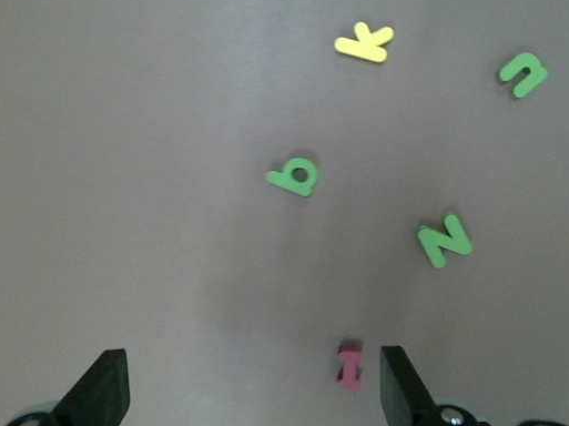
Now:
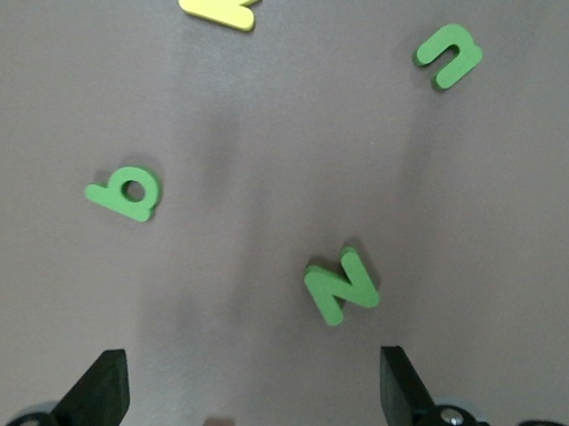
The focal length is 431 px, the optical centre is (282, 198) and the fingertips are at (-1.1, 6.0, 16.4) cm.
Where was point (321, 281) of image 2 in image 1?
[429, 235]
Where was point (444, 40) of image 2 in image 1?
[519, 64]
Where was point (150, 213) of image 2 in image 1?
[311, 190]
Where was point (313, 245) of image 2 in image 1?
[422, 210]
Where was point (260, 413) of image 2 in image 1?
[380, 335]
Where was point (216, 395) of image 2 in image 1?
[350, 320]
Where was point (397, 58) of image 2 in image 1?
[484, 77]
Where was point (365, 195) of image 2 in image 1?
[461, 175]
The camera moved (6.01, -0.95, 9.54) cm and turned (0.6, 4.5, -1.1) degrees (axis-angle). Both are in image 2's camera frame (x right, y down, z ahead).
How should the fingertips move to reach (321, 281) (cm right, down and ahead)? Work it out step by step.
Match in image 1: (429, 235)
Lens distortion: small
Corrected for the turn = (429, 235) rotated by (-0.6, -4.5, 1.1) degrees = (391, 241)
Disparity in x = 391 - 321 = 70 px
Pixels from centre = 391 - 282 = 109 px
Depth = (focal length * move right - pixels from centre * move ahead) / disparity = (431 * 6.01 - 109 * 9.54) / 70 = (2590.31 - 1039.86) / 70 = 1550.45 / 70 = 22.1 cm
Right of the camera = (x - centre x) * depth / focal length = (321 - 282) * 22.1 / 431 = 2.0 cm
Down from the camera = (y - centre y) * depth / focal length = (281 - 198) * 22.1 / 431 = 4.3 cm
From the fingertips = (right, down, depth) - fingertips = (2.0, 4.3, 22.1) - (-1.1, 6.0, 16.4) = (3.1, -1.7, 5.7) cm
Between the fingers? no
